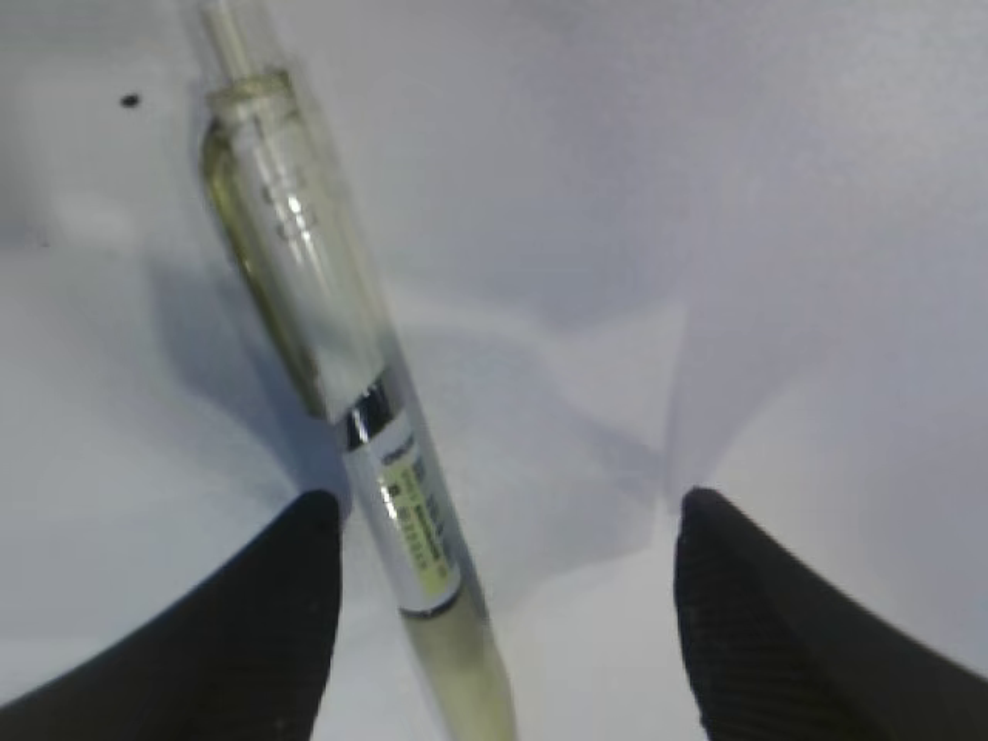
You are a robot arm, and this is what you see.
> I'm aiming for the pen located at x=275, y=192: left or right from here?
Left, I think.
